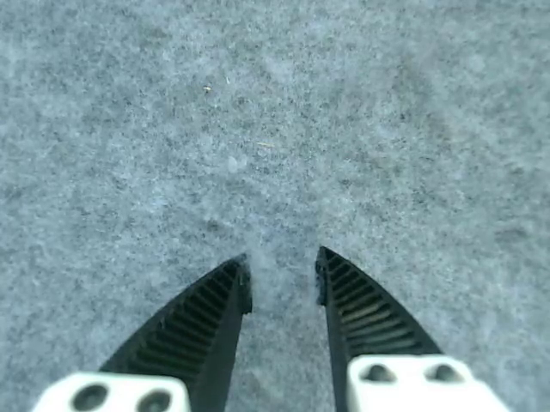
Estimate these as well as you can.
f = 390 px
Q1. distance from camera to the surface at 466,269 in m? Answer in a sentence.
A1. The depth is 0.128 metres.

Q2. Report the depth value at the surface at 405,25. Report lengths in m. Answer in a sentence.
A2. I'd estimate 0.133 metres.

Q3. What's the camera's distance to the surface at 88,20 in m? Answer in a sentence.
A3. The depth is 0.138 metres.

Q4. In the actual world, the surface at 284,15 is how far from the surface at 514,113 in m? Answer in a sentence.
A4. It comes to 0.084 metres.

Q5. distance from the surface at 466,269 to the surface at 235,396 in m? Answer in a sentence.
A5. I get 0.087 metres.

